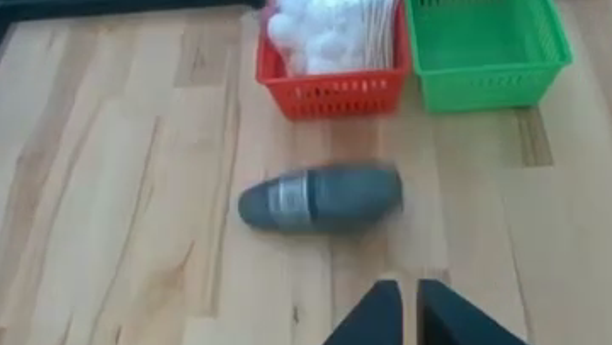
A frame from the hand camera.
Of point 136,84 and point 517,197, the camera is closer to point 517,197.
Measured from the camera, the red tray at 332,92 is 42 cm away.
The camera is separated from point 34,113 by 51 cm.
